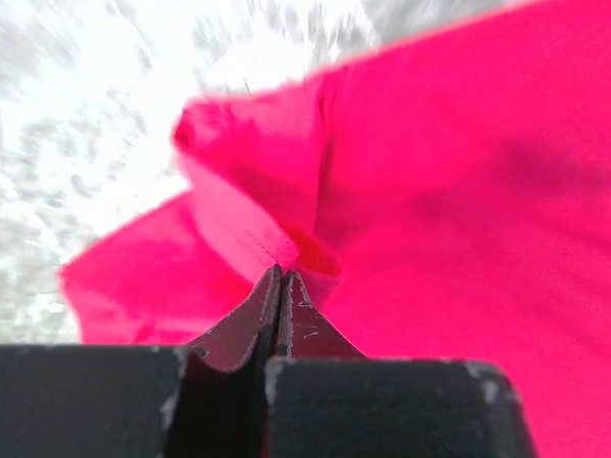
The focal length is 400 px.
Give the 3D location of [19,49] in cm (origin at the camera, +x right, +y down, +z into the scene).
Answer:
(-17.0, -10.7, 23.6)

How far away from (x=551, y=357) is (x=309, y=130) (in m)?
0.166

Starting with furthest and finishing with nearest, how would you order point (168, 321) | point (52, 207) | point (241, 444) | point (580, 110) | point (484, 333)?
point (52, 207) → point (168, 321) → point (484, 333) → point (580, 110) → point (241, 444)

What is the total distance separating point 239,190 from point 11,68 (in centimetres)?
17.3

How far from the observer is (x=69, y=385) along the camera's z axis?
3.2cm

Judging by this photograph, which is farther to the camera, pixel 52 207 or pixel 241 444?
pixel 52 207

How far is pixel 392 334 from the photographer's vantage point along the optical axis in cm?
21.7

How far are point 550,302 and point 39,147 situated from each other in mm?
303

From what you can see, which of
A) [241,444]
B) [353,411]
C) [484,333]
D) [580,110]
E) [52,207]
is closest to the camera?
[353,411]

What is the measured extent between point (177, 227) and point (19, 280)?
5.24 inches

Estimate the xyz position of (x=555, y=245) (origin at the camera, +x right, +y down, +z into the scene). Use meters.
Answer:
(0.122, 0.008, 0.196)

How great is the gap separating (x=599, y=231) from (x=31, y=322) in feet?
1.129

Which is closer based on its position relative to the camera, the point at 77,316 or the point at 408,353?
the point at 408,353

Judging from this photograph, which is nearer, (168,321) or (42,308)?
(168,321)

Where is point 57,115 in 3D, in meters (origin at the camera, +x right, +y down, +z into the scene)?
(-0.150, -0.068, 0.239)

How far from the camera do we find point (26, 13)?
23.0 cm

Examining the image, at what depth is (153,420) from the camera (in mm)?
31

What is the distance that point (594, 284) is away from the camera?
19.6cm

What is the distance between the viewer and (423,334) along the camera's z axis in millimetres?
214

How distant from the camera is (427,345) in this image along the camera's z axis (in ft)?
0.702

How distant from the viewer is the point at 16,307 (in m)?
0.271

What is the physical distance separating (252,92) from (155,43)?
0.202 ft

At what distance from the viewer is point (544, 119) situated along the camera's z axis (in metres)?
0.186
